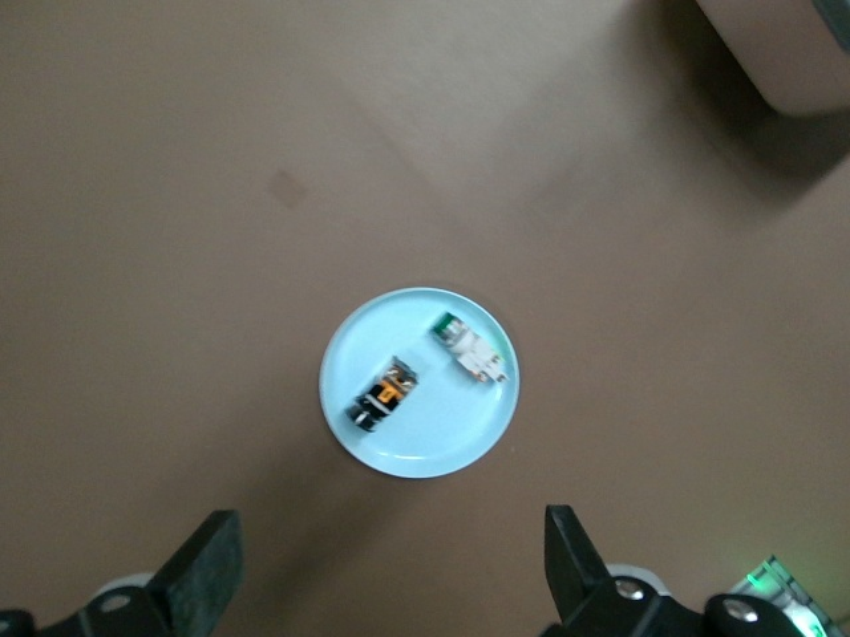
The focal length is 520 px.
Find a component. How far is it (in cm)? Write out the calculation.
Location: (473, 352)
Opposite edges: (440, 319), (501, 380)
Size in pixels = sqrt((501 - 440)^2 + (380 - 319)^2) = 86 px
True size: about 7.8 cm
Distance from the camera = focal length * true size / size in pixels = 520 * 7.8 / 86 = 47.2 cm
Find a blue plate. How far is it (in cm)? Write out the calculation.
Location: (453, 417)
Opposite edges: (320, 382), (518, 382)
Size in pixels = 518 - 320 = 198 px
True size: about 18.6 cm
Distance from the camera = focal length * true size / size in pixels = 520 * 18.6 / 198 = 48.8 cm
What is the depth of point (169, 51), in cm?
42.6
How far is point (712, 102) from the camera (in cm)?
47.7
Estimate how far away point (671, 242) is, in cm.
49.6
